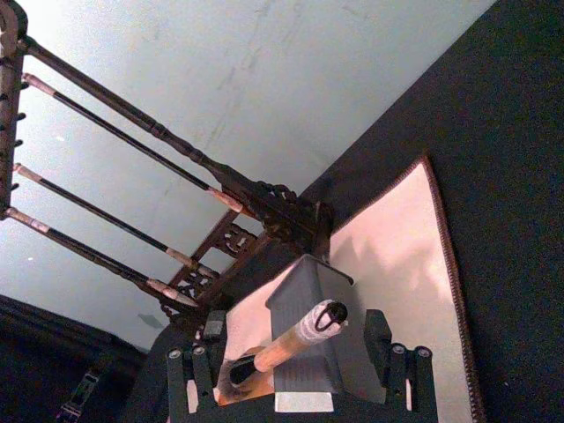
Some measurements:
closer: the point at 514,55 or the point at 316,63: The point at 514,55.
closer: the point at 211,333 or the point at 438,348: The point at 211,333.
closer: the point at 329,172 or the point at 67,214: The point at 329,172.
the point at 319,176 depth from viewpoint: 51.2 cm.
